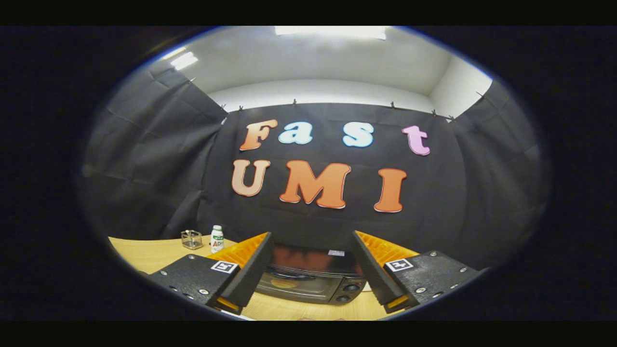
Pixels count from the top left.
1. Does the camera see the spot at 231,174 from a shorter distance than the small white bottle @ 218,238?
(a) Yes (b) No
(b) No
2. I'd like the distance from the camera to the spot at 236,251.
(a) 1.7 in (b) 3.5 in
(b) 3.5 in
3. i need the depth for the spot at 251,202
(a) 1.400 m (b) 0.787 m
(b) 0.787 m
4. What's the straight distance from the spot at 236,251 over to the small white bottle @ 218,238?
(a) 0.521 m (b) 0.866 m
(a) 0.521 m
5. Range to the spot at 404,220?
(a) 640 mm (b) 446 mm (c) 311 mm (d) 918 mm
(a) 640 mm
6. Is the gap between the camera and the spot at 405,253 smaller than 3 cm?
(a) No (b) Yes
(a) No
